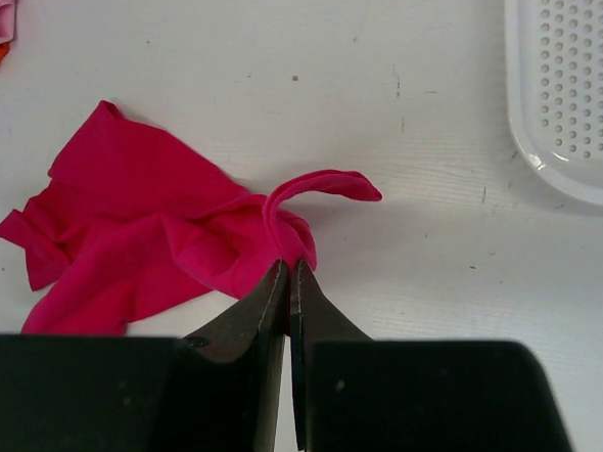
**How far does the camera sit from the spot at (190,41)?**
0.477 meters

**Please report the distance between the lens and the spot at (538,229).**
0.356 meters

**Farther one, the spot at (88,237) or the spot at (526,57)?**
The spot at (88,237)

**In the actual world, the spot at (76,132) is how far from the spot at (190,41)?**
0.190 meters

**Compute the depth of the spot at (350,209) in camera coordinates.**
0.417 meters

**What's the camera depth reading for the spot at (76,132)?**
0.514 meters

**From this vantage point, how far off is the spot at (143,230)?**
0.465 meters

